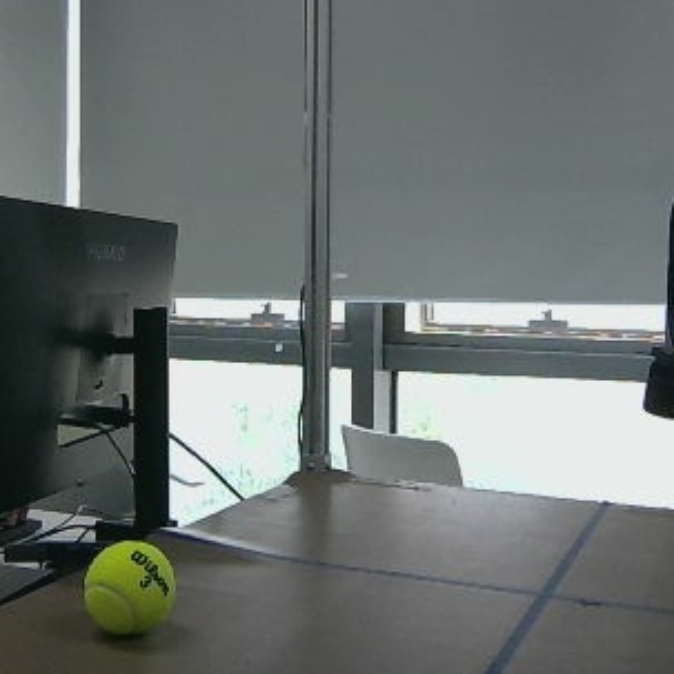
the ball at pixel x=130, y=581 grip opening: 6.8 centimetres
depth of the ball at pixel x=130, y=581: 76.7 centimetres
